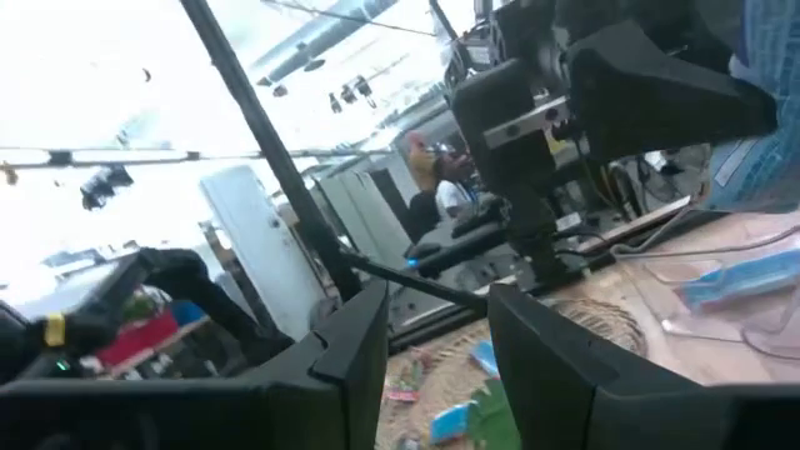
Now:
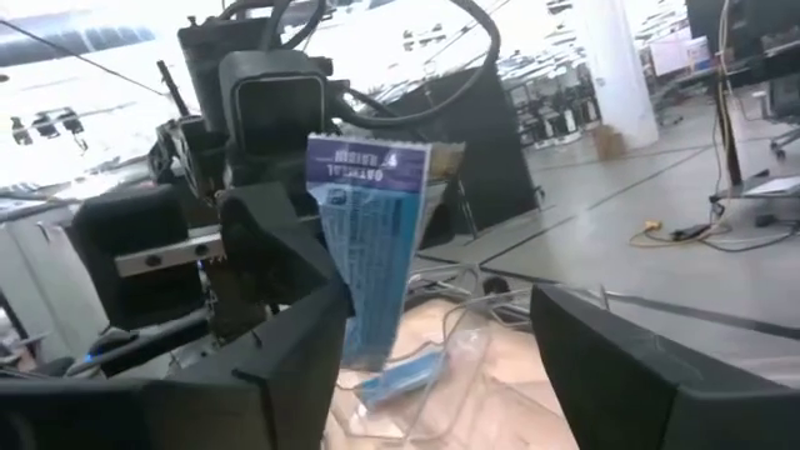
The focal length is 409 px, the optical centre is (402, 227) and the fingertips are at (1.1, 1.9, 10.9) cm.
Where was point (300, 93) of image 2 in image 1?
out of view
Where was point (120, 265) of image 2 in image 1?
[488, 139]
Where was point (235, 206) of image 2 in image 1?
[587, 58]
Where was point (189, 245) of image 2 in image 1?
[539, 112]
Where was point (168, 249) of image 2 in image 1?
[522, 118]
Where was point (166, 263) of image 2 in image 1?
[523, 131]
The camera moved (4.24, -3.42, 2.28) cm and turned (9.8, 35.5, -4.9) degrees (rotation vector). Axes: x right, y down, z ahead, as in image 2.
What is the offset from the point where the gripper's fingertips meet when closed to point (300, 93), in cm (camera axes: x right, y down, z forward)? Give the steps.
Same point in image 1: out of view, so can't triangulate
Depth by eye ~ 20.9 cm
Right of the camera = (x - centre x) * depth / focal length = (300 - 402) * 20.9 / 409 = -5.2 cm
Down from the camera = (y - centre y) * depth / focal length = (93 - 227) * 20.9 / 409 = -6.8 cm
Offset = (right, down, depth) - fingertips = (-5.2, -6.8, 20.9) - (1.1, 1.9, 10.9) = (-6.3, -8.7, 10.0) cm
Is that point where the fingertips would close? no
